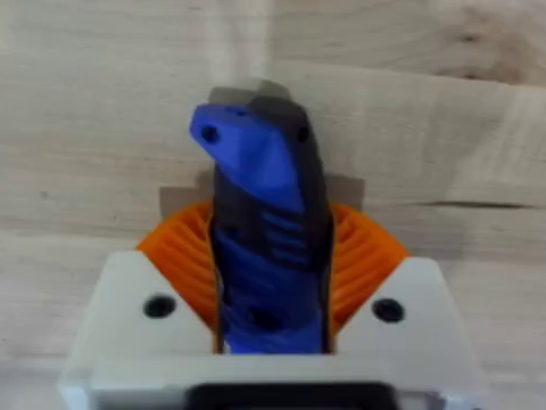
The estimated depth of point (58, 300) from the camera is 21.8 cm.
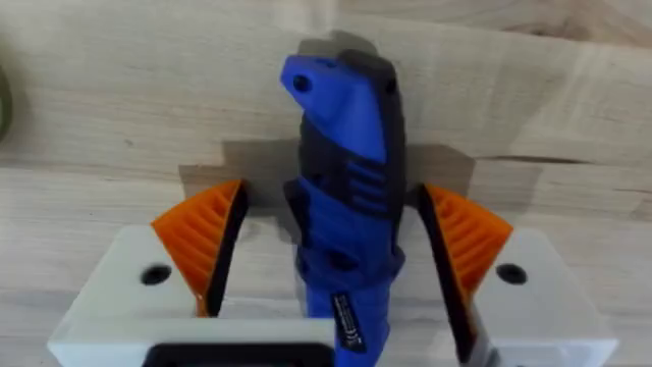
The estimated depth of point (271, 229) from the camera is 21.0 cm.
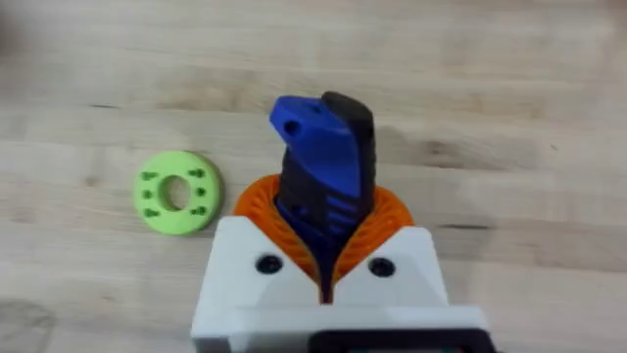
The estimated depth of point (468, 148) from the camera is 36.5 cm.
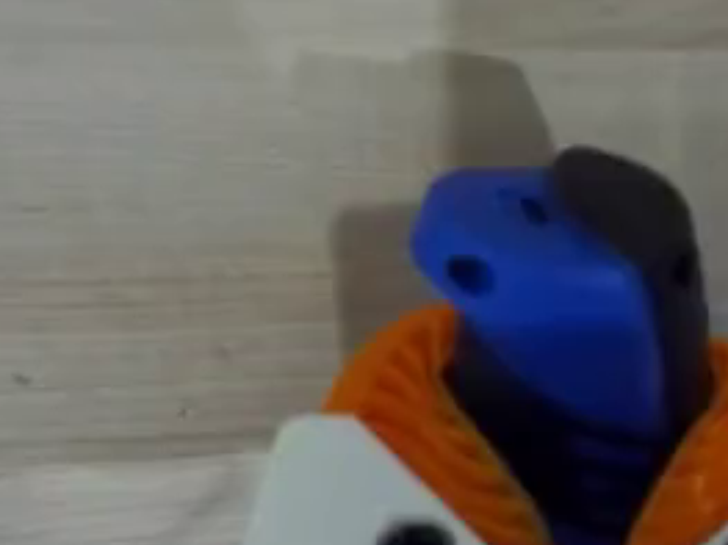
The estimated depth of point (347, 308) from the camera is 22.3 cm.
